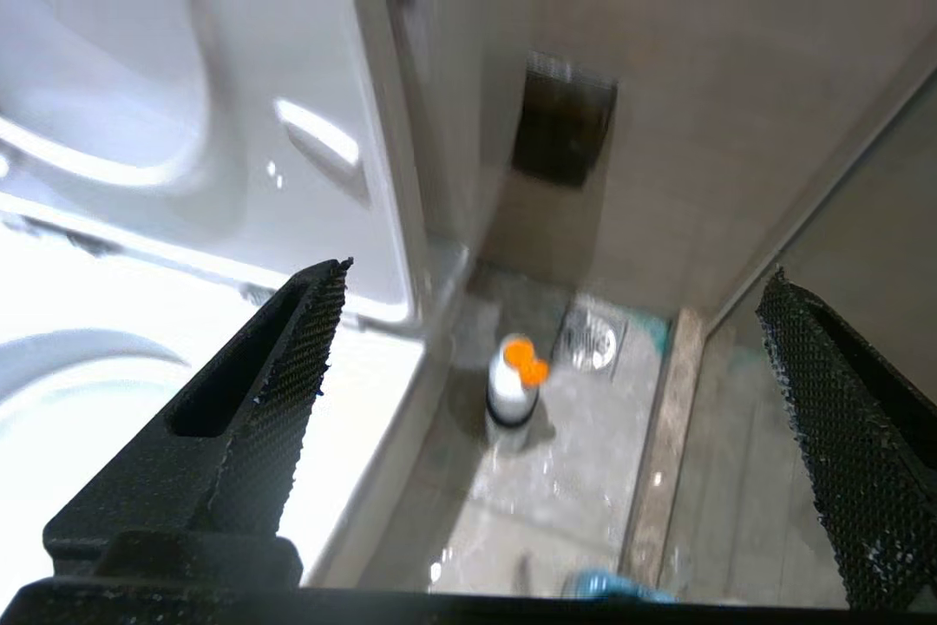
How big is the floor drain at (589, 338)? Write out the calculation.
Real size ~ 10.0 cm
Edge pixels: (580, 370), (598, 312)
Apparent size = sqrt((598 - 580)**2 + (370 - 312)**2) = 61 px
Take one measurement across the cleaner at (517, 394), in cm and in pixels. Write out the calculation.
Real size ~ 5.7 cm
Edge pixels: (488, 385), (536, 401)
Apparent size = sqrt((536 - 488)**2 + (401 - 385)**2) = 51 px
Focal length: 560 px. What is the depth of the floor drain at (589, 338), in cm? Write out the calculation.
Depth = focal length * real size / apparent size = 560 * 10.0 / 61 = 91.8 cm
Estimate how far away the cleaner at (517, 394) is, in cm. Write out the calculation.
Depth = focal length * real size / apparent size = 560 * 5.7 / 51 = 62.6 cm
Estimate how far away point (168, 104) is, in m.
0.309
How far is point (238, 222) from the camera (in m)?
0.342
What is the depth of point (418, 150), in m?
0.306
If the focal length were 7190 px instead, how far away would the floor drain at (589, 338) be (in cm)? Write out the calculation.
Depth = focal length * real size / apparent size = 7190 * 10.0 / 61 = 1178.7 cm
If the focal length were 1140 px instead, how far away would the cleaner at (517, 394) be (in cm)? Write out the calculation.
Depth = focal length * real size / apparent size = 1140 * 5.7 / 51 = 127.4 cm
